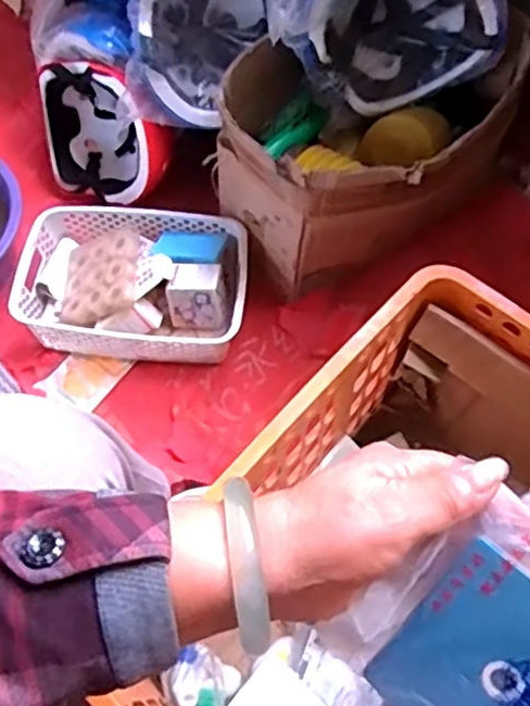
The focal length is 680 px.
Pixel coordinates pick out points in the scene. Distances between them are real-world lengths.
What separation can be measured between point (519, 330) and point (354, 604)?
378 mm

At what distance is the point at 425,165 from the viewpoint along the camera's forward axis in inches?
28.21

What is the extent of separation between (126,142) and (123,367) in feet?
1.239

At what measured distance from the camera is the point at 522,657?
0.302 metres

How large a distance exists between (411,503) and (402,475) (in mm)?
18

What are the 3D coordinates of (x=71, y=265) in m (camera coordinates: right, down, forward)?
(-0.272, -0.123, 0.929)

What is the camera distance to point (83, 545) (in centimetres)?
28.4

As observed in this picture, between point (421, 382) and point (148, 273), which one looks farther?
point (148, 273)

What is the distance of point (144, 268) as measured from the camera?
0.878 m

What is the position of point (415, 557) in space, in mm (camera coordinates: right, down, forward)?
(68, 93, 319)

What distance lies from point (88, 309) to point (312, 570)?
673 mm

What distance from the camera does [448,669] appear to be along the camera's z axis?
1.019 feet

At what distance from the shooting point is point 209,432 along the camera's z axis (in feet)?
2.883

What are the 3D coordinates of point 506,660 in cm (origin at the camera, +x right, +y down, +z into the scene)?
(10.3, 13.1, 30.4)

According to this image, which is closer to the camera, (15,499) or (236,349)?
(15,499)

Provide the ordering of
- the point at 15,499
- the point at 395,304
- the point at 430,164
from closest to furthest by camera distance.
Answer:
the point at 15,499 < the point at 395,304 < the point at 430,164

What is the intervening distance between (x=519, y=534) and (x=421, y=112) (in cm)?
67.5

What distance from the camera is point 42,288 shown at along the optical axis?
3.002 feet

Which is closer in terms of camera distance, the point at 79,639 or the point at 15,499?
the point at 79,639

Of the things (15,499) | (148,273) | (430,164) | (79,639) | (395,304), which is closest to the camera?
(79,639)

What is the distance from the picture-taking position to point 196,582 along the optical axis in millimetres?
287

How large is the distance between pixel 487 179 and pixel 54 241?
639 mm

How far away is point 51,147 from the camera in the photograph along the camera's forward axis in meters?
1.025
